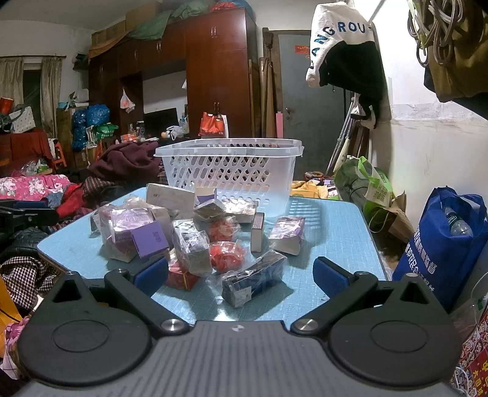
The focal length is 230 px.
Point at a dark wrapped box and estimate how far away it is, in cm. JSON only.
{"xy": [252, 282], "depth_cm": 22.5}
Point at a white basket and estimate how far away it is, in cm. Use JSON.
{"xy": [229, 174], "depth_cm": 40.6}
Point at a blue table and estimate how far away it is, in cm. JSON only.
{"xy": [332, 231], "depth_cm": 36.4}
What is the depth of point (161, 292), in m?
0.241
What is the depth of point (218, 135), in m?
2.535
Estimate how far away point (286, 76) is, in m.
2.446
